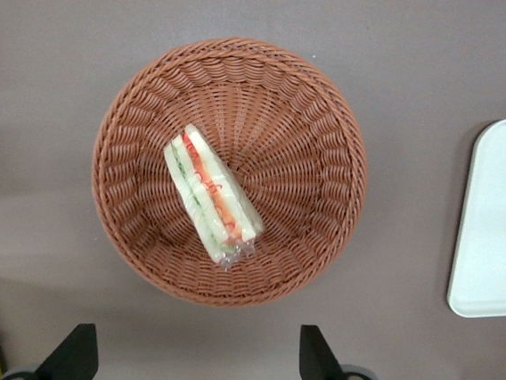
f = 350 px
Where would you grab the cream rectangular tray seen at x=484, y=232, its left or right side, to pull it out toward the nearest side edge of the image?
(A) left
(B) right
(B)
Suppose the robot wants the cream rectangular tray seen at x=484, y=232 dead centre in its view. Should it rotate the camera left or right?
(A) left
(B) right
(B)
